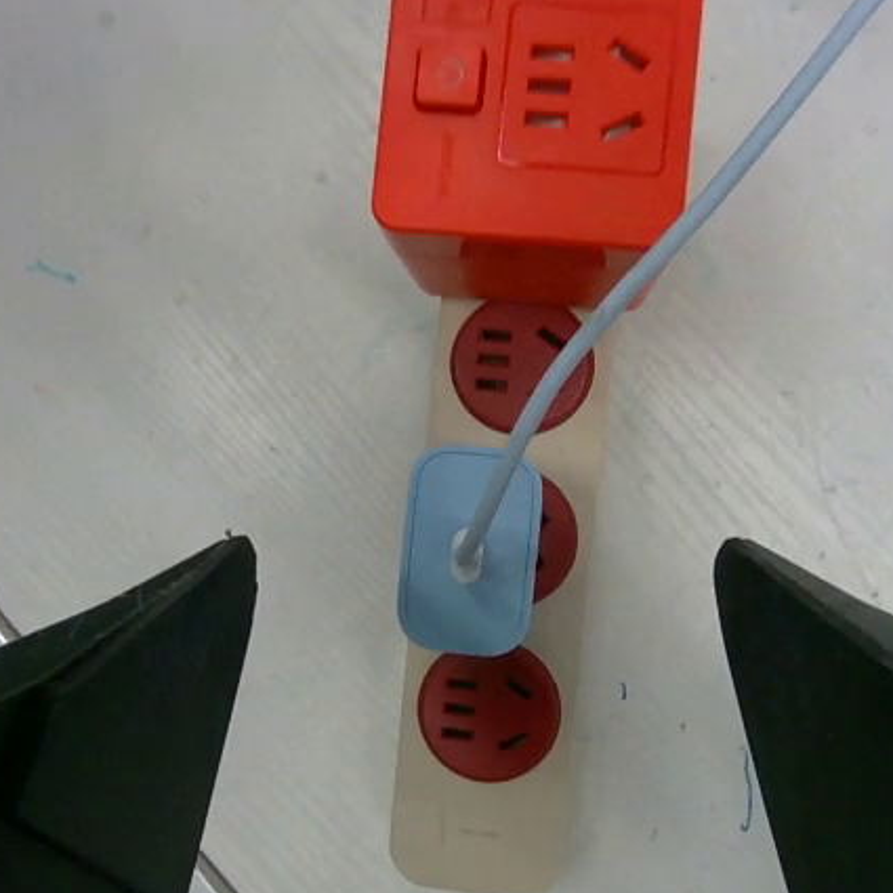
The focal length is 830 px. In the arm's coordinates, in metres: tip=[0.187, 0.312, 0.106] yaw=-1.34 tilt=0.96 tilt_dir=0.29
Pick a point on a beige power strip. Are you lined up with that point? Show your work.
Beige power strip: pixel (463, 835)
Going straight down, the gripper lands at: (491, 557)
Error right in the picture ≈ -0.012 m
Error up in the picture ≈ -0.073 m
Picture right, in the arm's axes = (cos(yaw), sin(yaw)) = (cos(-1.34), sin(-1.34)) = (0.229, -0.973)
Picture up, in the arm's axes = (-sin(yaw), cos(yaw)) = (0.973, 0.229)
Move = error right * picture right + error up * picture up = -0.012 * (0.229, -0.973) + (-0.073) * (0.973, 0.229) = (-0.074, -0.005) m
Goal = tip + move = (0.187, 0.312) + (-0.074, -0.005) = (0.113, 0.307) m
Distance to move = sqrt((-0.074)^2 + (-0.005)^2) = 0.074 m
Lined up (within 0.02 m)? 0.074 >= 0.02, so no
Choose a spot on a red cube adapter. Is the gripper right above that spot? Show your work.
Red cube adapter: pixel (543, 59)
Going straight down, the gripper lands at: (491, 557)
Error right in the picture ≈ 0.011 m
Error up in the picture ≈ 0.092 m
Picture right, in the arm's axes = (cos(yaw), sin(yaw)) = (cos(-1.34), sin(-1.34)) = (0.229, -0.973)
Picture up, in the arm's axes = (-sin(yaw), cos(yaw)) = (0.973, 0.229)
Move = error right * picture right + error up * picture up = 0.011 * (0.229, -0.973) + 0.092 * (0.973, 0.229) = (0.092, 0.010) m
Goal = tip + move = (0.187, 0.312) + (0.092, 0.010) = (0.279, 0.322) m
Distance to move = sqrt(0.092^2 + 0.010^2) = 0.093 m
Lined up (within 0.02 m)? 0.093 >= 0.02, so no
